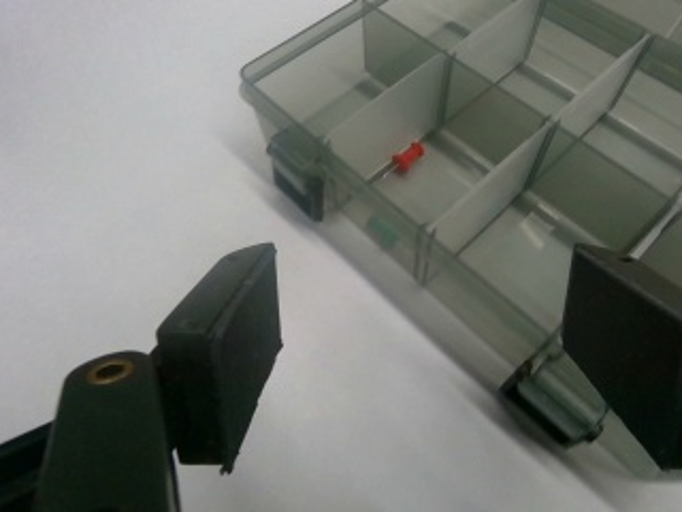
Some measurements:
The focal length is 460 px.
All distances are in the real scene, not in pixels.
The spot at [546, 472] to the spot at [237, 77], how far? Answer in a sentence.
=> The distance of the spot at [546, 472] from the spot at [237, 77] is about 214 millimeters.
Work out which of the spot at [13, 419] and the spot at [173, 214] is closer to the camera. Answer in a sentence.
=> Of the two, the spot at [13, 419] and the spot at [173, 214], the one nearest the camera is the spot at [13, 419].
Estimate the real-world distance between the spot at [561, 208] and the spot at [13, 419]. Answer in a sentence.
=> Taking depth into account, the spot at [561, 208] and the spot at [13, 419] are 211 millimeters apart.
Say the depth of the spot at [561, 208]. Answer in a sentence.
=> The camera sees the spot at [561, 208] at a depth of 178 millimeters.
When you look at this picture and think about how far things are from the camera, which would you say is nearer, the spot at [237, 77] or the spot at [546, 472]? Answer in a sentence.
=> Of the spot at [237, 77] and the spot at [546, 472], the lower depth value goes to the spot at [546, 472].
Camera distance of the spot at [131, 186]? Answer in a sentence.
=> The distance from the camera to the spot at [131, 186] is 206 millimeters.
Next, the distance between the spot at [173, 214] and the spot at [131, 186]. Answer in a sentence.
=> The direct distance between the spot at [173, 214] and the spot at [131, 186] works out to 26 millimeters.
